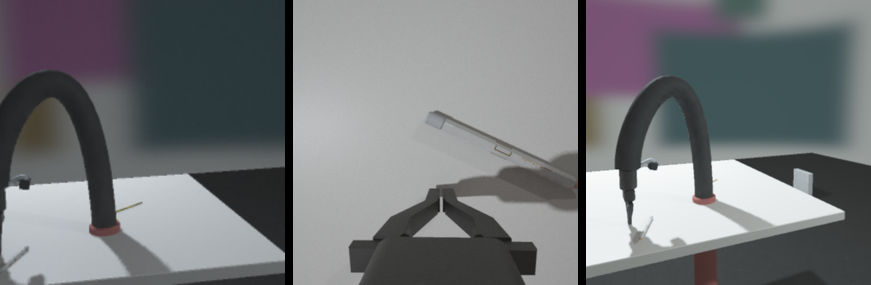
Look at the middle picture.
<question>From where this photo was taken, how far away is the pencil at (501, 150)? Measure in centimetres.</question>
<answer>15.1 cm</answer>
<question>For this image, determine the depth of the spot at pixel (469, 134). Measure in centimetres.</question>
<answer>15.0 cm</answer>
<question>the depth at the spot at pixel (442, 225)? Measure in centimetres.</question>
<answer>17.6 cm</answer>
<question>Could you figure out which of the spot at pixel (294, 182) and the spot at pixel (298, 32) is farther away?</question>
<answer>the spot at pixel (294, 182)</answer>
<question>Is the gap between the camera and the spot at pixel (383, 162) smaller than 10 cm? Answer yes or no.</question>
<answer>no</answer>
<question>Find the distance between the spot at pixel (323, 64) and the camera. Measure in centimetres.</question>
<answer>15.6 cm</answer>
